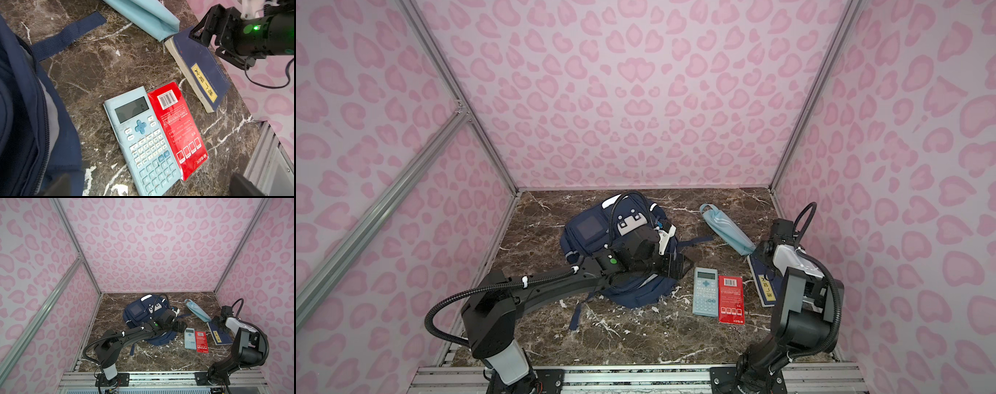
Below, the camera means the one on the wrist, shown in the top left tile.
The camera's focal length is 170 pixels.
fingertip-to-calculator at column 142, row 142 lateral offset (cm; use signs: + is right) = -0.6
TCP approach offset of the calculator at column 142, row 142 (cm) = 14.0
